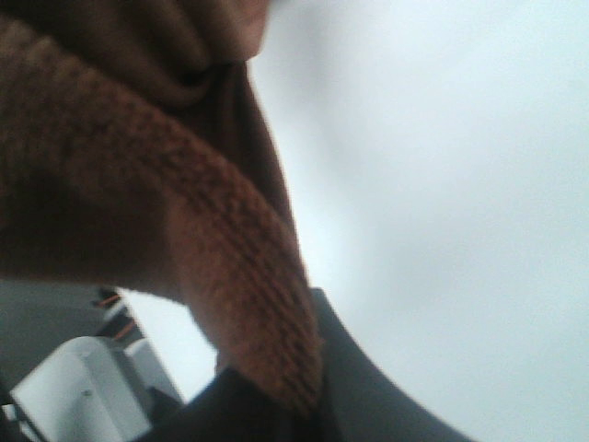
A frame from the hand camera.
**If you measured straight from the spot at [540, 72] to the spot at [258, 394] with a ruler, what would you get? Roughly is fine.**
Roughly 43 cm.

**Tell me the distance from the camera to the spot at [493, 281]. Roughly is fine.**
Roughly 37 cm.

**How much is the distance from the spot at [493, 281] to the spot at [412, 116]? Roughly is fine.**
Roughly 17 cm.

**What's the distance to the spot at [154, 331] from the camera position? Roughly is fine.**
Roughly 47 cm.

